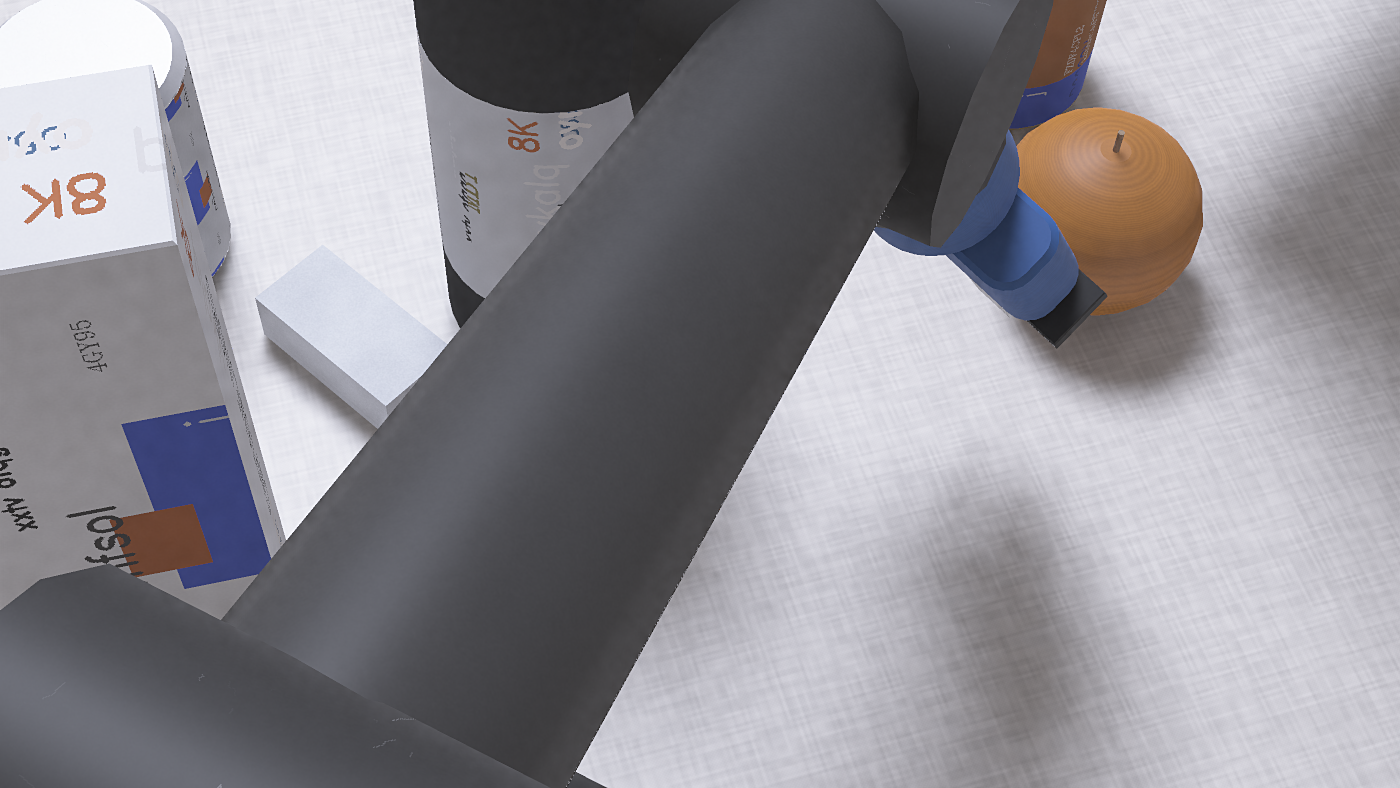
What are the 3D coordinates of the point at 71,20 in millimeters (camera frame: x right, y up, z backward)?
(-226, 134, -742)

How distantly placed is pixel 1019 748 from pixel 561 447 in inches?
16.70

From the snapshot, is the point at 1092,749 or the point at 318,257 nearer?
the point at 1092,749

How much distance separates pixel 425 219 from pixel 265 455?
12.4 centimetres

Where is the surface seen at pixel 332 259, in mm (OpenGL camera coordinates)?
(-141, 52, -794)

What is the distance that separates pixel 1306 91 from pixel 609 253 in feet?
1.935

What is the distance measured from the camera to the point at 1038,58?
0.830m

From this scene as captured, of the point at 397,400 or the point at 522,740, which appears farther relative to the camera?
the point at 397,400

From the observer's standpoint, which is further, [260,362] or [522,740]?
[260,362]

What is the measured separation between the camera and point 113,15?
744 mm

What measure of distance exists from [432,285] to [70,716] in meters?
0.567

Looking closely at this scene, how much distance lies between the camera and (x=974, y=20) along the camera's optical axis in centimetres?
48.1

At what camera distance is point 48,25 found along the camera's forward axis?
740 millimetres

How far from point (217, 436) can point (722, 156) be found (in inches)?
6.60

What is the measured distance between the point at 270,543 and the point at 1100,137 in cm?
36.3

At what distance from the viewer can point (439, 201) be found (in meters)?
0.751

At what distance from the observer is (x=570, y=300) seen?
365mm

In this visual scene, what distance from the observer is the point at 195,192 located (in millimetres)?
772

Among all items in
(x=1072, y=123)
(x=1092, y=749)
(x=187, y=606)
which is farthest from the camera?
(x=1072, y=123)

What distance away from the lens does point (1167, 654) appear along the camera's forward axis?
2.431 feet

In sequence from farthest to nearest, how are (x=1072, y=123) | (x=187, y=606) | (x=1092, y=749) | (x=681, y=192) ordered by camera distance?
(x=1072, y=123) → (x=1092, y=749) → (x=681, y=192) → (x=187, y=606)

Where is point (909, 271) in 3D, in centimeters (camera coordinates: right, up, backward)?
(8.4, 4.9, -83.0)

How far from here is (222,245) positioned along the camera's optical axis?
2.661 ft
